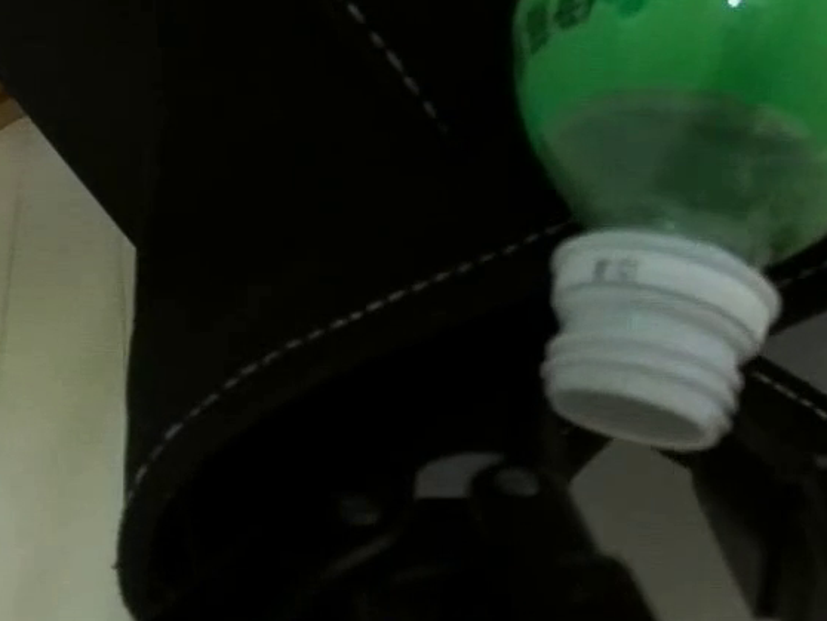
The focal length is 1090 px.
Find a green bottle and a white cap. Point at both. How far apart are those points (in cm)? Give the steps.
Green bottle: at (749, 54), depth ~ 14.4 cm
White cap: at (651, 341), depth ~ 14.5 cm
Difference across the image ~ 4.0 cm
Depth difference = 14.5 - 14.4 = 0.1 cm
Distance = sqrt(difference across the image**2 + depth difference**2) = sqrt(4.0**2 + 0.1**2) = 4.0 cm
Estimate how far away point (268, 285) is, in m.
0.222
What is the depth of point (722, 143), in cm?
14.8
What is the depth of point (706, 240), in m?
0.155
